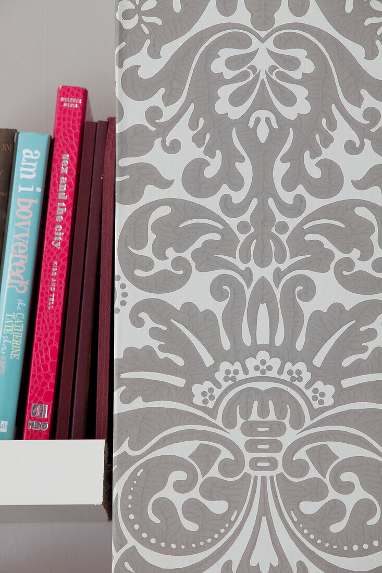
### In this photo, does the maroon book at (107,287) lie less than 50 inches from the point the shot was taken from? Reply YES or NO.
YES.

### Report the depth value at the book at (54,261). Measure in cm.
That's 51.5 centimetres.

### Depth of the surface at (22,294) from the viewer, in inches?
Maybe 20.0 inches.

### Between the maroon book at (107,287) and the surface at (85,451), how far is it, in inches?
approx 5.0 inches

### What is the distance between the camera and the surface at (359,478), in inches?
I'd say 17.4 inches.

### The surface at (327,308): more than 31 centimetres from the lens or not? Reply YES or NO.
YES.

